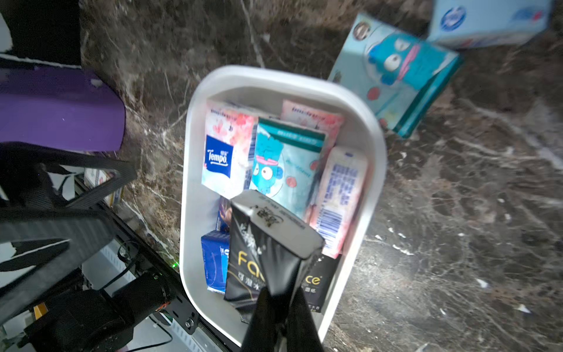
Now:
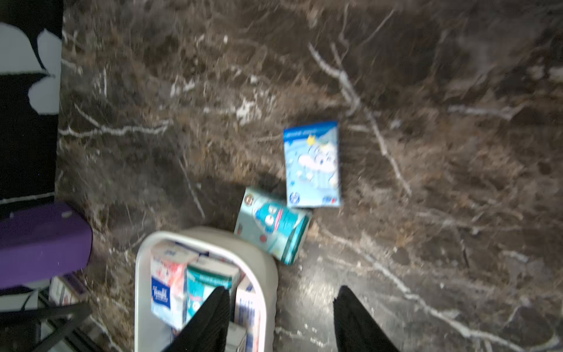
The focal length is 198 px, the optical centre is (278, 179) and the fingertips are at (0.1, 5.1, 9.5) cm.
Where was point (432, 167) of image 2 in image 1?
out of view
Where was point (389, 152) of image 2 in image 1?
out of view
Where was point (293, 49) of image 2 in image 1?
out of view
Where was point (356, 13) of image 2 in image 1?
out of view
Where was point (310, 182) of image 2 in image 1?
out of view
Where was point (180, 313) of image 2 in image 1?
[241, 184]
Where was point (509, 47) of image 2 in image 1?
out of view
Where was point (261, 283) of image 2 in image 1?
[374, 141]
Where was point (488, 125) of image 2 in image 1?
out of view
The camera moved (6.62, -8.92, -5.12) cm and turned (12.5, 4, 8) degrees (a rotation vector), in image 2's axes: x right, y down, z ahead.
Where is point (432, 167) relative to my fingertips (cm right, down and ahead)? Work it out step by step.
Match in image 1: out of view, so can't triangulate
Estimated depth ≈ 17.3 cm
Right of the camera ≈ 13.6 cm
Down from the camera ≈ -1.1 cm
From the fingertips = (right, down, depth) − fingertips = (13.6, -1.1, 17.3) − (0.1, 5.1, 9.5) = (13.5, -6.2, 7.8) cm
Is that point where the fingertips would close? no
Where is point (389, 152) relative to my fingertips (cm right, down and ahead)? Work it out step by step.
Match in image 1: out of view, so can't triangulate
Estimated depth ≈ 18.4 cm
Right of the camera = (x − centre x) × depth ÷ focal length = (389 − 278) × 18.4 ÷ 198 = 10.3 cm
Down from the camera = (y − centre y) × depth ÷ focal length = (152 − 179) × 18.4 ÷ 198 = -2.5 cm
From the fingertips = (right, down, depth) − fingertips = (10.3, -2.5, 18.4) − (0.1, 5.1, 9.5) = (10.2, -7.6, 8.9) cm
Is that point where the fingertips would close? no
